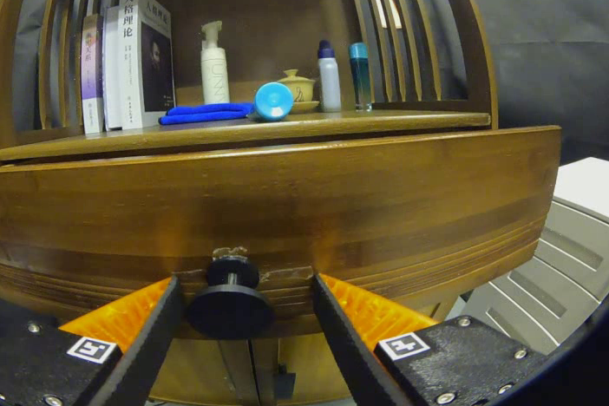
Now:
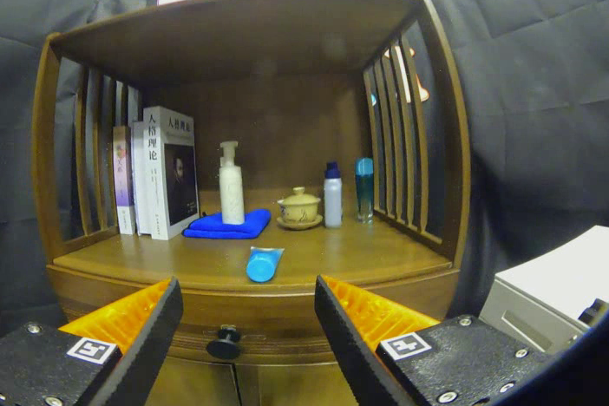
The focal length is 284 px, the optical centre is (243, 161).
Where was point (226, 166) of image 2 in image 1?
[209, 48]
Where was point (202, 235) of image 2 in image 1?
[182, 120]
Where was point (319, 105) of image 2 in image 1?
[306, 2]
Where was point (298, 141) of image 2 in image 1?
[286, 36]
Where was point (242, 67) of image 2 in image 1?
out of view
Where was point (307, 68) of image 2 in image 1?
out of view
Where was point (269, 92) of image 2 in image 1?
out of view
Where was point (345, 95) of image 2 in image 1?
out of view
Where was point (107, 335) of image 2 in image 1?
on the gripper
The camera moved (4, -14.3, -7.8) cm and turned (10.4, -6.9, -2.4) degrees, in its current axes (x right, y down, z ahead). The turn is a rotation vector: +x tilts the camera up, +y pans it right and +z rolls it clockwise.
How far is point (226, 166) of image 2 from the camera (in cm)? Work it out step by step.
Same point in image 1: (209, 48)
Lens distortion: too large to triangulate
Depth ~ 56.6 cm
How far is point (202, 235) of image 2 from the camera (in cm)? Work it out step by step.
Same point in image 1: (182, 120)
Lens distortion: too large to triangulate
Depth ~ 50.5 cm
